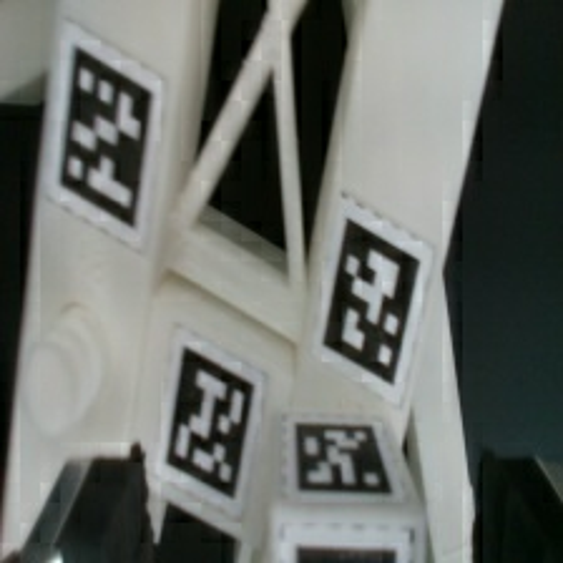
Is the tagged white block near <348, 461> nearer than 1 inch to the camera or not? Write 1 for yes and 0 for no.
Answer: 0
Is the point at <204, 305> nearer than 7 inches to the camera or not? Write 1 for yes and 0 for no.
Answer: 1
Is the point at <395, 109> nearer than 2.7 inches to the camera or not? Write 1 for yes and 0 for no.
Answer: 0
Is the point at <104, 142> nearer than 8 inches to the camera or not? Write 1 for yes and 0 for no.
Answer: 1
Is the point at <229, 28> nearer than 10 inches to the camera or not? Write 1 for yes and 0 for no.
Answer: 1
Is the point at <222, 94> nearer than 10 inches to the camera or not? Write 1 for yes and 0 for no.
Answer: 1
